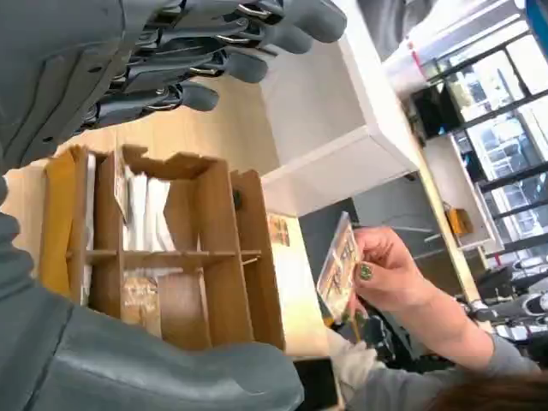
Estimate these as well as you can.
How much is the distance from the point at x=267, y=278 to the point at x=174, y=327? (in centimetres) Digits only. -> 9.7
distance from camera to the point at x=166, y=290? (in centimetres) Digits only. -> 34.2
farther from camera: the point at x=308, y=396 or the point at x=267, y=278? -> point at x=308, y=396
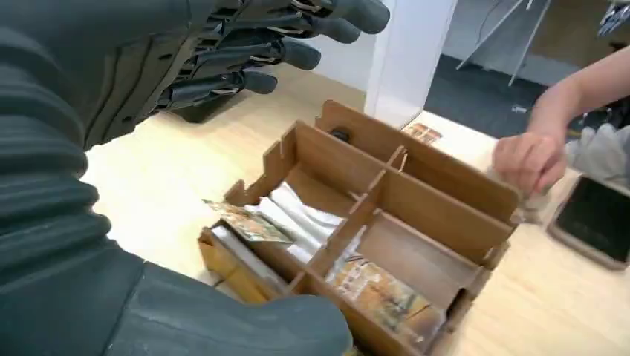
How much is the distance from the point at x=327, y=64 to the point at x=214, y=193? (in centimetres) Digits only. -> 42.1
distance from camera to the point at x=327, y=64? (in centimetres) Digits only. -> 68.5
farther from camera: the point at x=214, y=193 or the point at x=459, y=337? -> point at x=214, y=193
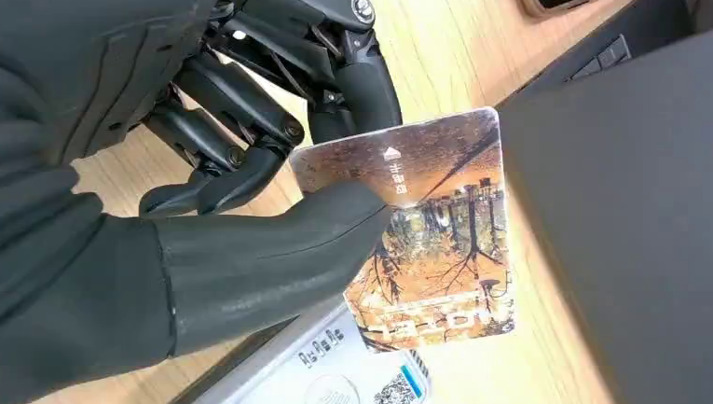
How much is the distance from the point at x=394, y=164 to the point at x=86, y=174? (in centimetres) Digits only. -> 14.3
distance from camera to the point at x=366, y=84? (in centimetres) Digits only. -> 13.4
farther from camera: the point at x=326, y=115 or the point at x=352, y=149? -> point at x=326, y=115
